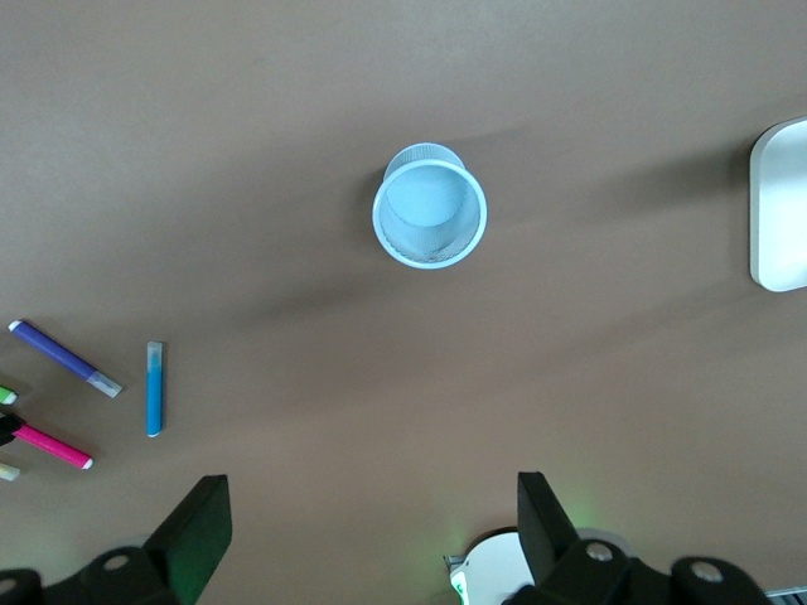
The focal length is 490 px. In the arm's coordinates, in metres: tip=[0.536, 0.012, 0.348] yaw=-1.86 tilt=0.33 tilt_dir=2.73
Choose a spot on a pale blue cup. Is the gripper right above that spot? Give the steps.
Pale blue cup: at (430, 208)
Spot straight below the gripper: (406, 215)
Offset right in the picture ≈ 0.023 m
Offset up in the picture ≈ 0.006 m
Picture right, in the arm's axes = (cos(yaw), sin(yaw)) = (cos(-1.86), sin(-1.86)) = (-0.285, -0.958)
Picture up, in the arm's axes = (-sin(yaw), cos(yaw)) = (0.958, -0.285)
Move = offset right × picture right + offset up × picture up = 0.023 × (-0.285, -0.958) + 0.006 × (0.958, -0.285) = (-0.001, -0.024) m
Target = tip + move = (0.536, 0.012) + (-0.001, -0.024) = (0.535, -0.012) m
Length of the move = √((-0.001)² + (-0.024)²) = 0.024 m
Lined up (within 0.02 m)? 0.024 ≥ 0.02, so no
